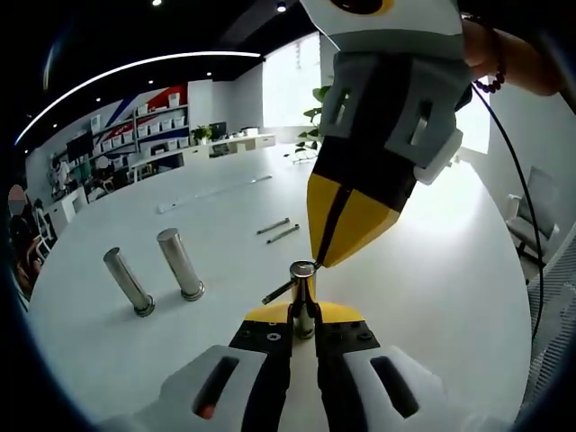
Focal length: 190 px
The camera depth at the worktop located at (432, 271) is 16 centimetres.
Measured point to point, the worktop located at (432, 271) and point (365, 345) are 15 centimetres apart.
The z-distance from the camera to point (365, 345) is 6 centimetres.
Seen from the camera, point (207, 130) lies at a depth of 271 centimetres.
From where the picture was taken, point (328, 358) is about 6 centimetres away.
Point (278, 202) has a depth from the camera of 33 centimetres.
The camera sees point (305, 277) at a depth of 9 centimetres.
For point (391, 278) versus point (166, 110), closer to the camera is point (391, 278).
